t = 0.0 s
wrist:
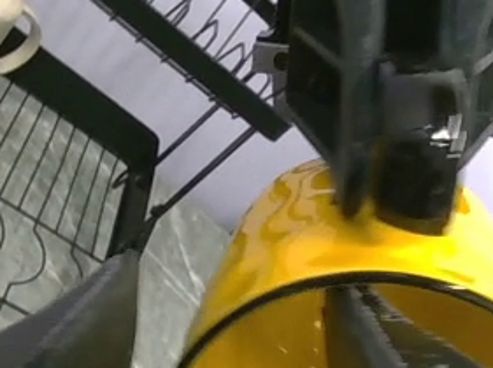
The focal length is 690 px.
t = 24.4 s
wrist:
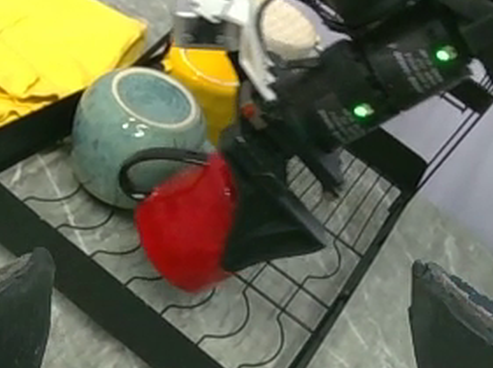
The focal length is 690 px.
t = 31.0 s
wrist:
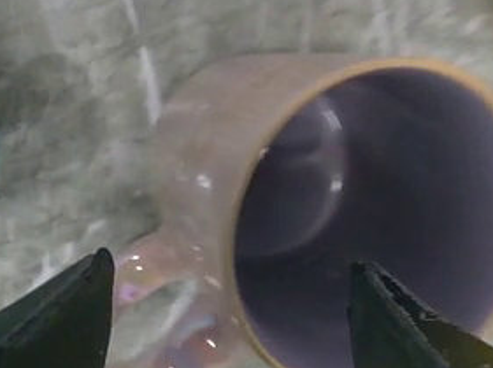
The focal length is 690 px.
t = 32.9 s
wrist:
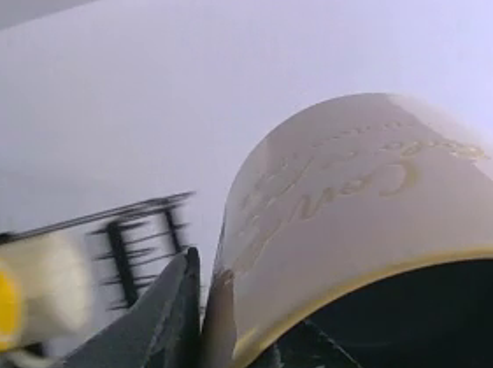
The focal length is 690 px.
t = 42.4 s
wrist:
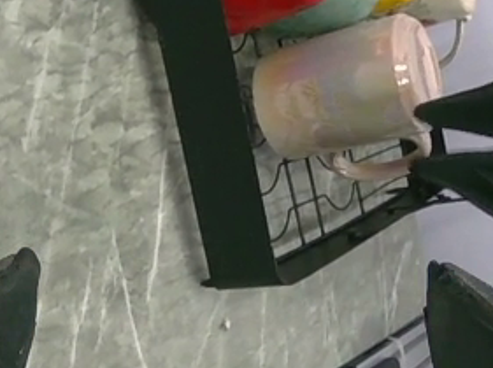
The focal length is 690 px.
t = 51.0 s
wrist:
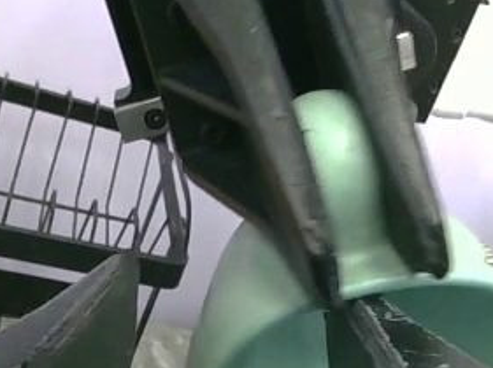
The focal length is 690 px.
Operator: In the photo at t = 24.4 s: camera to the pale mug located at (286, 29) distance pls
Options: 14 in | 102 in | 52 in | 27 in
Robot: 27 in
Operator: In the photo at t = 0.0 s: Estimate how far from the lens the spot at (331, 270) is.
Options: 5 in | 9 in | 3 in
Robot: 5 in
